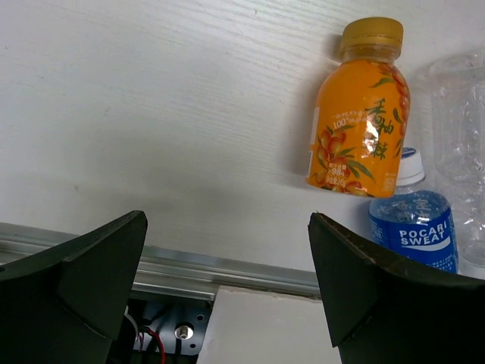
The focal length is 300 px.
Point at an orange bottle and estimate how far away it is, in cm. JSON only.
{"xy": [362, 101], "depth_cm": 18.3}
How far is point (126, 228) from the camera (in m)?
0.126
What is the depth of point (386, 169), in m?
0.188
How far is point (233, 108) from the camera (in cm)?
23.4
